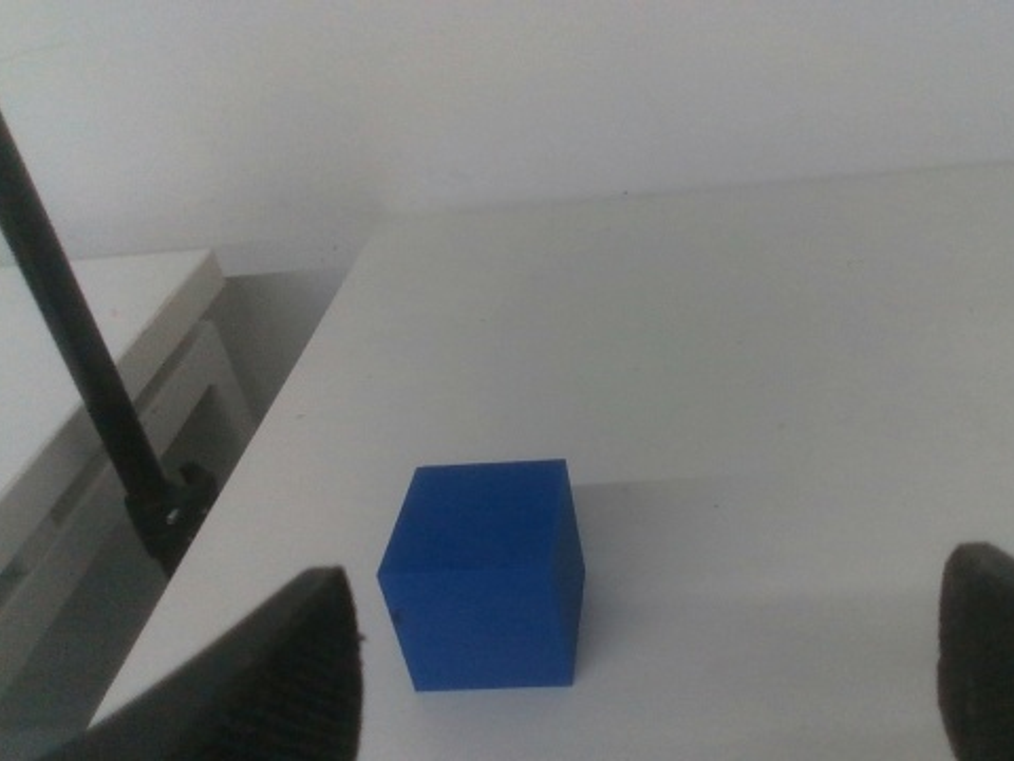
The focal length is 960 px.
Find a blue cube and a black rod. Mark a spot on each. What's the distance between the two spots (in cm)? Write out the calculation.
Blue cube: at (486, 576), depth: about 25.2 cm
Black rod: at (58, 318), depth: about 39.7 cm
Offset in the image plane: about 21.2 cm
Depth offset = 39.7 - 25.2 = 14.5 cm
Distance = sqrt(offset in the image plane^2 + depth offset^2) = sqrt(21.2^2 + 14.5^2) = 25.7 cm
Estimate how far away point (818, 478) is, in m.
0.354
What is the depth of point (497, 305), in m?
0.497
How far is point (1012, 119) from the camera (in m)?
0.576
